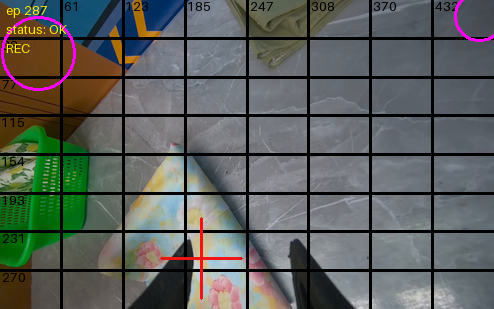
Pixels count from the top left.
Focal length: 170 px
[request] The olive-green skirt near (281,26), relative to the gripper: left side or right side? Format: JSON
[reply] {"value": "right"}
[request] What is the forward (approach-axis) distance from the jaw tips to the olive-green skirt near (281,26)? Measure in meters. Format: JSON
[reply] {"value_m": 0.200}
